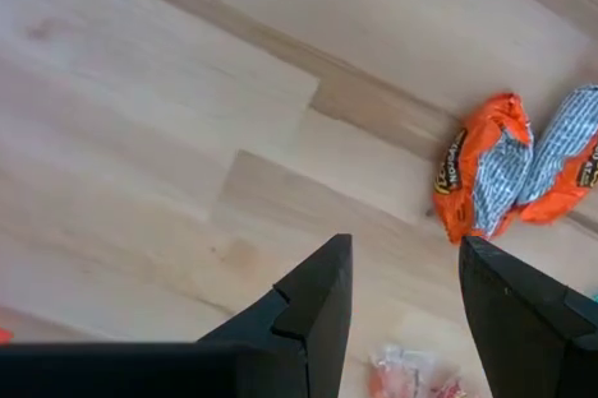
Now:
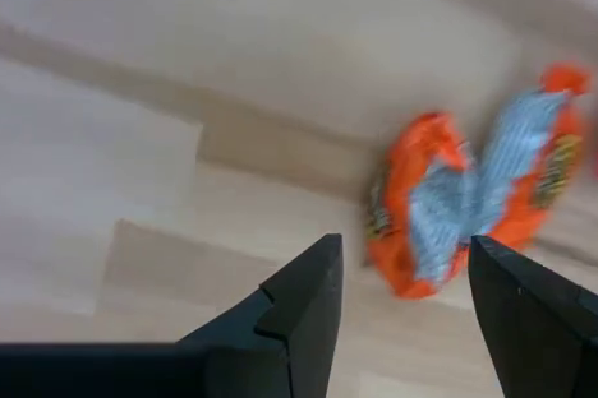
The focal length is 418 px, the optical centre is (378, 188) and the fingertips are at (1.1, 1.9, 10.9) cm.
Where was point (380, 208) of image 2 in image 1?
[451, 167]
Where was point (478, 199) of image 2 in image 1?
[533, 170]
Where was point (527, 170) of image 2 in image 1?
[576, 152]
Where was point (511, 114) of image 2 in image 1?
[571, 103]
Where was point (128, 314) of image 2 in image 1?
[233, 226]
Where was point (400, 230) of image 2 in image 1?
[465, 187]
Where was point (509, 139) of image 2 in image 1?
[565, 124]
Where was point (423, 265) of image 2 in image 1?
[480, 219]
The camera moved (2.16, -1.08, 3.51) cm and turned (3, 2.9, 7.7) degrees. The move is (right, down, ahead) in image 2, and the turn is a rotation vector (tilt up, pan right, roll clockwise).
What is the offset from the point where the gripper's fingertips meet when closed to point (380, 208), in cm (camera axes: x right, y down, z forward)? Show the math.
In image 1: (451, 167)
Lens distortion: small
Corrected for the turn = (451, 167) rotated by (-3, -2.9, -7.7) degrees = (427, 181)
Disparity in x = 427 − 380 = 47 px
Pixels from centre = 427 − 378 = 49 px
Depth = (focal length × move right − pixels from centre × move ahead) / disparity = (418 × 2.16 − 49 × 3.51) / 47 = (902.88 − 171.99) / 47 = 730.89 / 47 = 15.6 cm
Right of the camera = (x − centre x) × depth / focal length = (380 − 378) × 15.6 / 418 = 0.1 cm
Down from the camera = (y − centre y) × depth / focal length = (208 − 188) × 15.6 / 418 = 0.7 cm
From the fingertips = (right, down, depth) − fingertips = (0.1, 0.7, 15.6) − (1.1, 1.9, 10.9) = (-1.0, -1.2, 4.7) cm
Between the fingers? no
